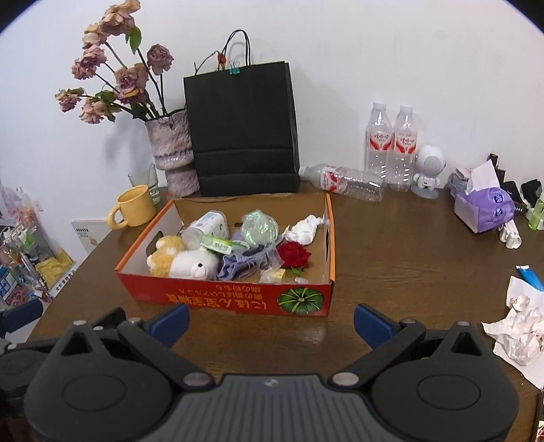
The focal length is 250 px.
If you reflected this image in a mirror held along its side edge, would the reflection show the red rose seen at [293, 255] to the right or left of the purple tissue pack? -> right
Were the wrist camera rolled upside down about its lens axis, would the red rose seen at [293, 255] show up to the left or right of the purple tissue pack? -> right
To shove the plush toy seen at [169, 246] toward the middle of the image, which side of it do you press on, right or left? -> left
